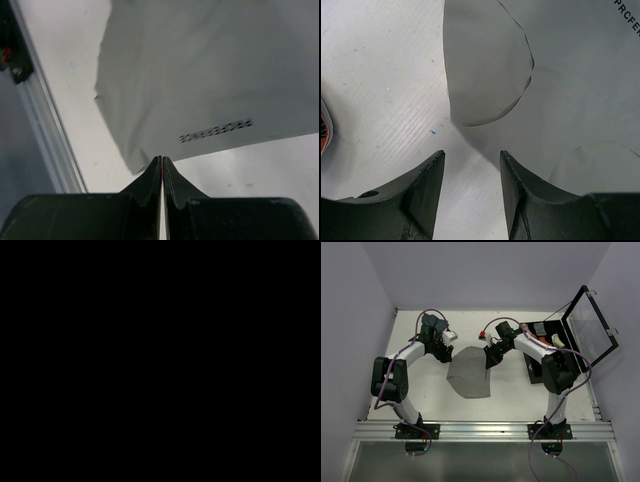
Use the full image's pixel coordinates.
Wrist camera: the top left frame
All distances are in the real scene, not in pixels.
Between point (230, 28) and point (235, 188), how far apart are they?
15.9 centimetres

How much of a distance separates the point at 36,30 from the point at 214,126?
0.355m

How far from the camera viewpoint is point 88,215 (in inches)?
1.27

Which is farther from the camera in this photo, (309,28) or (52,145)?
(52,145)

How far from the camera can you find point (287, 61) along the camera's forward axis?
0.534 ft

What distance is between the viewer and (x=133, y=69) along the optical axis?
0.808 feet

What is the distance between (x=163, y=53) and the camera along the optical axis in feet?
0.724

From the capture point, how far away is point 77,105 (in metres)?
0.318

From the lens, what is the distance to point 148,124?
0.817ft

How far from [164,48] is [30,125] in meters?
0.339

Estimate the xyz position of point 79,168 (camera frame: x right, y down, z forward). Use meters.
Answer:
(-0.149, 0.080, 0.344)

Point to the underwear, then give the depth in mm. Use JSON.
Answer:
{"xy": [199, 75], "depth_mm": 204}

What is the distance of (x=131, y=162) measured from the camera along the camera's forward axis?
0.905 feet

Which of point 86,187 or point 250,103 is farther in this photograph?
point 86,187

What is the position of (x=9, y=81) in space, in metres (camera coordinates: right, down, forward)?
(-0.333, -0.090, 0.418)

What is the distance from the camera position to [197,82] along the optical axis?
20.6cm

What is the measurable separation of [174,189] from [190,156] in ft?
0.477

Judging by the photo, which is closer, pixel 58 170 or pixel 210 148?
pixel 210 148
